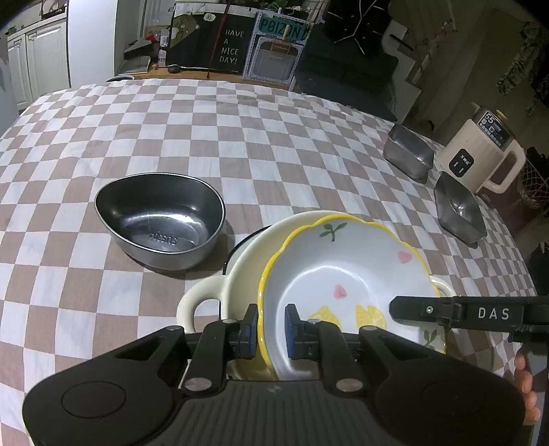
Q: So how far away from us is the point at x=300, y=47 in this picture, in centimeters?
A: The depth is 142.5 centimeters.
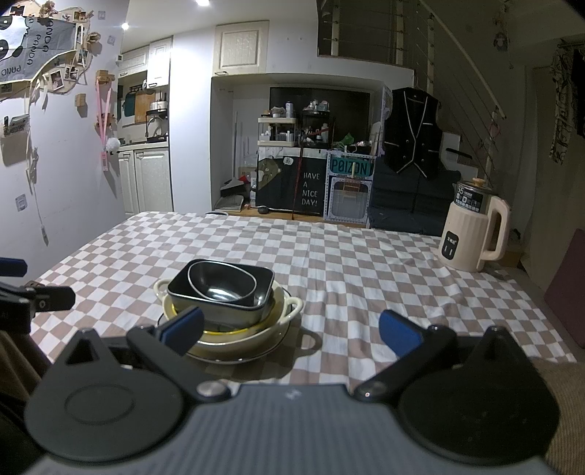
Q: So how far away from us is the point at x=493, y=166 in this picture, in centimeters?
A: The depth is 191.6 centimeters.
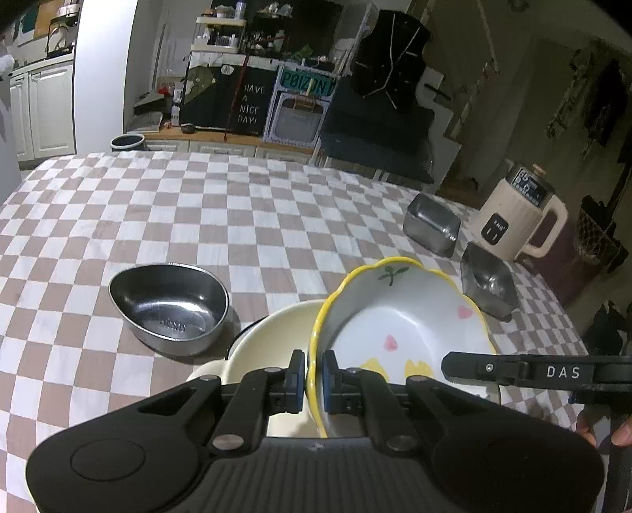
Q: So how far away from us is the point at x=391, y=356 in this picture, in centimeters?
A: The depth is 18.4 centimeters.
